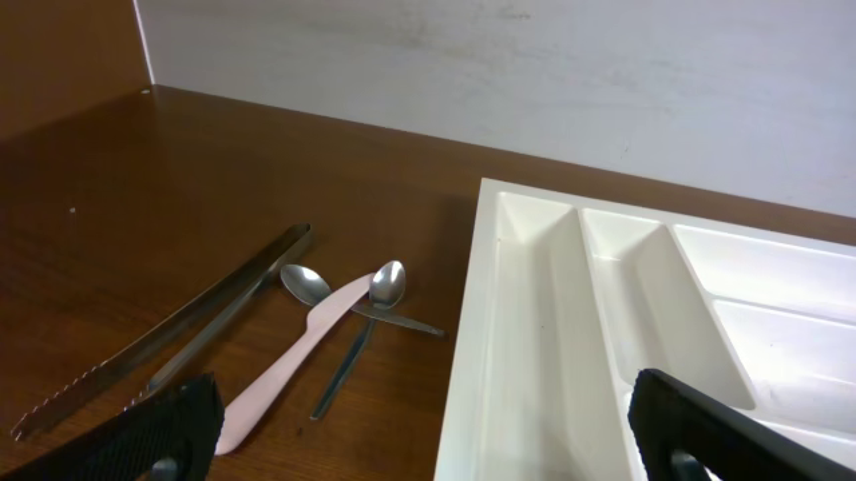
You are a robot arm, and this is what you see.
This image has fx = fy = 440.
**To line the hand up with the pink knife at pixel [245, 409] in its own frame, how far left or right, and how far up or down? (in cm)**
10.6 cm left, 12.5 cm down

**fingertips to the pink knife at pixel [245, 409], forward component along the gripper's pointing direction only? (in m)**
0.111 m

